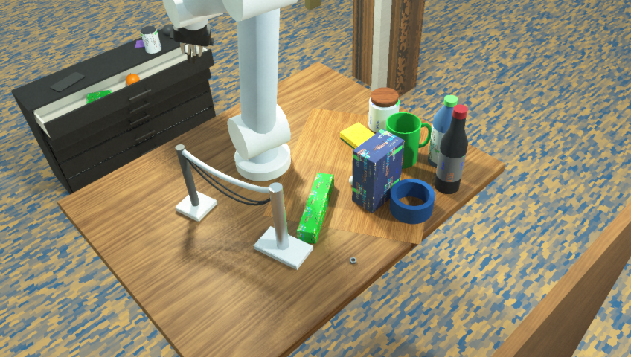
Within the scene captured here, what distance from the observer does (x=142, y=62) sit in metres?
2.531

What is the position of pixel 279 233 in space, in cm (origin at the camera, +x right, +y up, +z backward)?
(-7.6, -11.6, -113.5)

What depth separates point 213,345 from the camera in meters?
1.032

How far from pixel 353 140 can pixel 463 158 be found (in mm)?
306

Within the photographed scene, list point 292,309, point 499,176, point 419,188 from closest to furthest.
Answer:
point 292,309 → point 419,188 → point 499,176

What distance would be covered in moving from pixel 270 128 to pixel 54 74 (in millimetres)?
1660

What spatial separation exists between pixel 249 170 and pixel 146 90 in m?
1.327

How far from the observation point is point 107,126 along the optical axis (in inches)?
98.40

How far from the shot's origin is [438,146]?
1.310 metres

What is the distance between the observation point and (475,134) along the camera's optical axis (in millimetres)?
2849

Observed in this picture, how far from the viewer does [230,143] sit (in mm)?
1462

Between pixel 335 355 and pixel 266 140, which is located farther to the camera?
pixel 335 355

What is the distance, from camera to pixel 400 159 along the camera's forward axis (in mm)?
1230

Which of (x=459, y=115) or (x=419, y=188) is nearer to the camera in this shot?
(x=459, y=115)

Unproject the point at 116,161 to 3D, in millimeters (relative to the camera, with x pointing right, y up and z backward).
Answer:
(-994, 84, -2701)

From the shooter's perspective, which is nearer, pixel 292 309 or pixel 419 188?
pixel 292 309

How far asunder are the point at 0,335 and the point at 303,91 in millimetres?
1543

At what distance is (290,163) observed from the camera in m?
1.387

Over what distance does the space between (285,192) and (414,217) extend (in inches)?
12.56

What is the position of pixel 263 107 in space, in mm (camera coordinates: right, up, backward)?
(-116, 157, -1198)

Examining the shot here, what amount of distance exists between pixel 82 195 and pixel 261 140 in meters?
0.474

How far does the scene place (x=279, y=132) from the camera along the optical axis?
129.3 centimetres

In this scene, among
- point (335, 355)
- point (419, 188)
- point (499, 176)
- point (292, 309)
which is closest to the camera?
point (292, 309)
